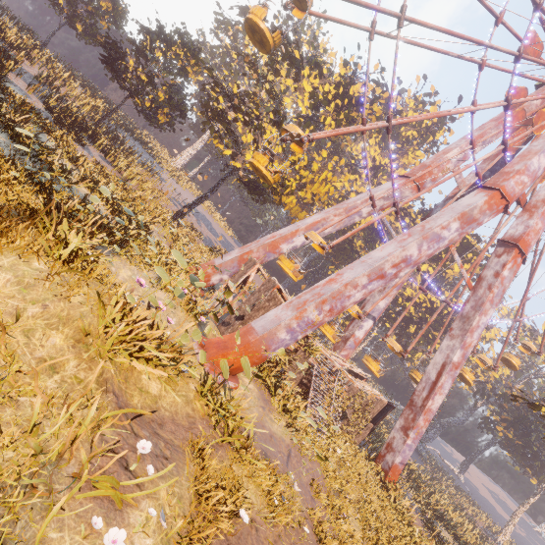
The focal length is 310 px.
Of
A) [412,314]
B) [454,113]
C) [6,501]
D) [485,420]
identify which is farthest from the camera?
[485,420]

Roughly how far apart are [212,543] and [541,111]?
25.6 m

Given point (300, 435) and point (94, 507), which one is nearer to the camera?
point (94, 507)

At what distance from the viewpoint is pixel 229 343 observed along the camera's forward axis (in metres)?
12.7

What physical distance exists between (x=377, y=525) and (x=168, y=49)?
111 feet

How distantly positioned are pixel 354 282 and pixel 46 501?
1205cm

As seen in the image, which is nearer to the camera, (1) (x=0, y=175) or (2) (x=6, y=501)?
(2) (x=6, y=501)

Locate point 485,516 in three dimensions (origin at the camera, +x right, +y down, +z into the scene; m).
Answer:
(32.47, 37.08, 50.72)

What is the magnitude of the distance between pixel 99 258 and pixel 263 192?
974 inches

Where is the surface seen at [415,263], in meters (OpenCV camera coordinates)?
(6.74, -0.45, 15.06)

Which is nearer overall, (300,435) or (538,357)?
(300,435)

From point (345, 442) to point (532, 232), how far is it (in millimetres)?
16439

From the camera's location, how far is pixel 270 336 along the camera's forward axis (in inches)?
501

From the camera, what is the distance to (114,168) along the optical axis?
23902mm

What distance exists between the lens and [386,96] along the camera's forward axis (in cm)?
2369

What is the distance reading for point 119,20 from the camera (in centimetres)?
3168

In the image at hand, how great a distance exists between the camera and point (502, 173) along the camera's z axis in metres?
17.0

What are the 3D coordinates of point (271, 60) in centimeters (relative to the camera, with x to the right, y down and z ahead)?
(-10, -1800, 2591)

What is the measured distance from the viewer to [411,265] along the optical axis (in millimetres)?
14963

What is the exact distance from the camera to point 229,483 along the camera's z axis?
23.7 ft

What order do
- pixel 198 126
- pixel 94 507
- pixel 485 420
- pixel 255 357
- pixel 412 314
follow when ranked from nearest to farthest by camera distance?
pixel 94 507 < pixel 255 357 < pixel 412 314 < pixel 485 420 < pixel 198 126

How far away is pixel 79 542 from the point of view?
146 inches

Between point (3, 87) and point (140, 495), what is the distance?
21.2 meters
